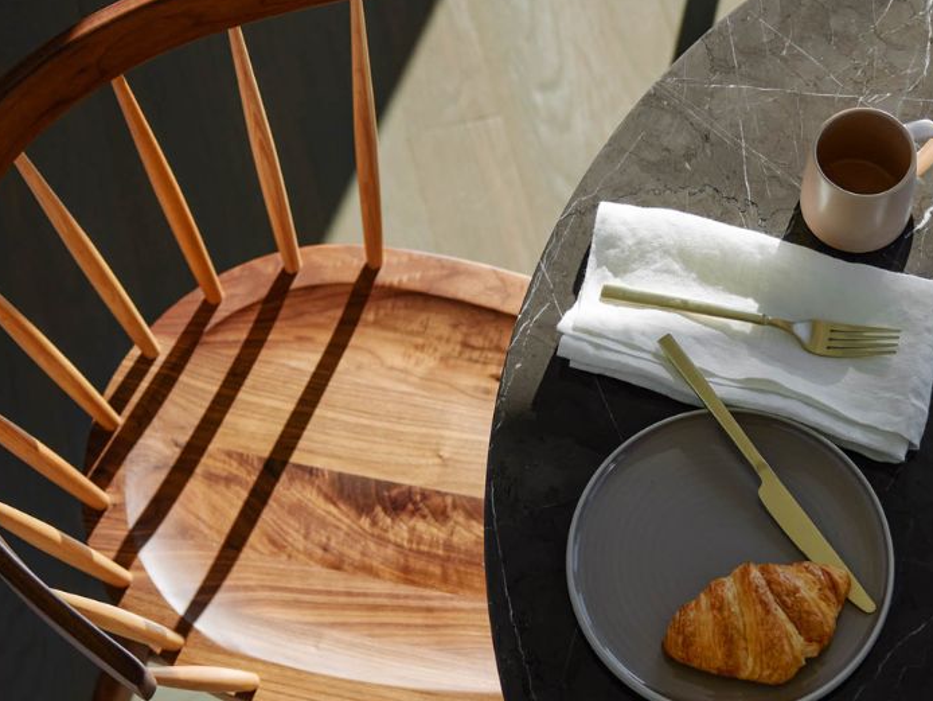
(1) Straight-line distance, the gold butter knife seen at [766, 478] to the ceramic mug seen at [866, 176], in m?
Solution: around 0.223 m
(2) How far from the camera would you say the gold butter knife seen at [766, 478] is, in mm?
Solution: around 1381 mm
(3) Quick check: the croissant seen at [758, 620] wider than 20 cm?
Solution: no
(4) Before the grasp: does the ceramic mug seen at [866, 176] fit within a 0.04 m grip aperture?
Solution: no
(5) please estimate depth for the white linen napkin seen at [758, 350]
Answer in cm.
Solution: around 141.9 cm
